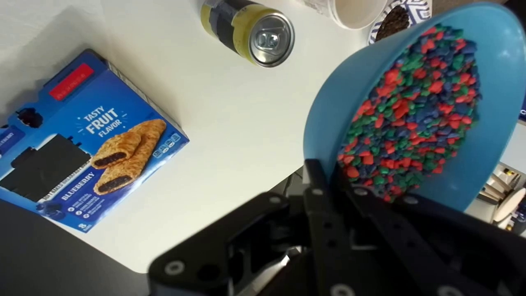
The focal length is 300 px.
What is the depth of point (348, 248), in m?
0.087
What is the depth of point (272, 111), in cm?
53.1
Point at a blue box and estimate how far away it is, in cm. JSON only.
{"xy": [90, 139], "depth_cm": 36.3}
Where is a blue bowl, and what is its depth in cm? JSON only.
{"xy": [492, 27], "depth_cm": 16.2}
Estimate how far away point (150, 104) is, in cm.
38.2
